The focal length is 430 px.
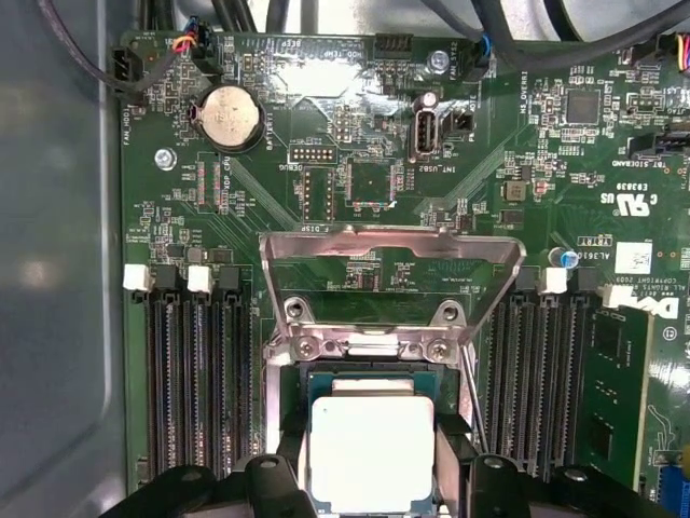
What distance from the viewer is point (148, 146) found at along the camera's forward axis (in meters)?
0.150

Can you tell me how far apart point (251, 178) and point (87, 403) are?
3.66 inches

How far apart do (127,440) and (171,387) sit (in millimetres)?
28

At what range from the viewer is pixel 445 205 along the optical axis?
153 mm

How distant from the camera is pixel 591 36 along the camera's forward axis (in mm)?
161

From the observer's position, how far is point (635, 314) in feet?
0.422

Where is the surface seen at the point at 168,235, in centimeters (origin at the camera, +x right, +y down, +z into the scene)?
(-6.3, -1.0, 15.3)

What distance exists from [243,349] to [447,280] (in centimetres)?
7.9

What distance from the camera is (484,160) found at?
152 millimetres

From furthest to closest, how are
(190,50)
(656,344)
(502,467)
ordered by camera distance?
(656,344), (190,50), (502,467)

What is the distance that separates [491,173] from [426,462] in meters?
0.104

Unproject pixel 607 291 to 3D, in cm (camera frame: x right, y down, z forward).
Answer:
(8.6, 0.9, 13.8)

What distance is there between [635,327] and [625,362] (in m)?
0.012

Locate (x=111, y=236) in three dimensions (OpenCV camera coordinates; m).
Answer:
(-0.082, -0.010, 0.149)

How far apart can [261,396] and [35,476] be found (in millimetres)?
69

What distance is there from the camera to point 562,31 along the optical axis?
15.3 cm

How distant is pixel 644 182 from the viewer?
0.153 metres

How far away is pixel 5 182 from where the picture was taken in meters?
0.103

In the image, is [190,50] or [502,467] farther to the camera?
[190,50]

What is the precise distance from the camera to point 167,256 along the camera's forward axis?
15.4cm

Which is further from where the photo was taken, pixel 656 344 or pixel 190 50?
pixel 656 344

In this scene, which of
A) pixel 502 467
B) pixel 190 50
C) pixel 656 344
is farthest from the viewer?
pixel 656 344

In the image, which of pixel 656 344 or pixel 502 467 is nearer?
pixel 502 467
